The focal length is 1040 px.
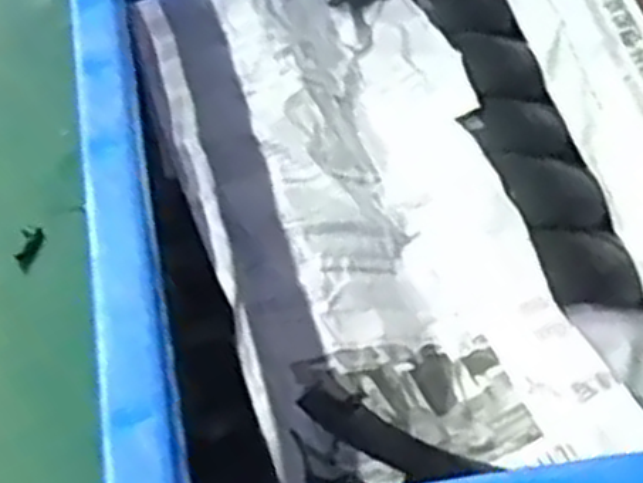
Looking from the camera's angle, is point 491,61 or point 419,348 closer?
point 419,348

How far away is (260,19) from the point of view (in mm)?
594

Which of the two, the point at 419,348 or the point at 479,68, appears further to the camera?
the point at 479,68

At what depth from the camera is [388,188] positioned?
556mm

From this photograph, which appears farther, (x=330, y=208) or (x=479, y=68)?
(x=479, y=68)

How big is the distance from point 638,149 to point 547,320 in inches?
4.75

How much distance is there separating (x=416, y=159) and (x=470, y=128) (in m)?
0.03

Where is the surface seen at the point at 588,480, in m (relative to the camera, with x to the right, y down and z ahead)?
(0.069, 0.062, 0.279)

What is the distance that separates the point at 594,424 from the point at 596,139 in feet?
0.58

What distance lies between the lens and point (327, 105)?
1.878 ft

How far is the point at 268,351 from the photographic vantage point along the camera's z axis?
47.6 cm

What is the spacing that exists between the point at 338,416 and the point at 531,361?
0.11m

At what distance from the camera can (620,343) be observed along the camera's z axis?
51.0 cm

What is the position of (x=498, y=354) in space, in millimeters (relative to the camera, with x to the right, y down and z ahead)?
(82, 52, 491)

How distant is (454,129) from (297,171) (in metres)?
0.09

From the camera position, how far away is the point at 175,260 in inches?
20.29

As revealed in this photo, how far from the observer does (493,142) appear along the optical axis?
55.8 cm

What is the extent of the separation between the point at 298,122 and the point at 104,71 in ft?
0.60

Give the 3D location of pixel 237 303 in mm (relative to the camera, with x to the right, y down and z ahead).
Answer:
(-39, 29, 487)

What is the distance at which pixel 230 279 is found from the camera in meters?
0.50

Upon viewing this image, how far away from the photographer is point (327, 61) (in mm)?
600
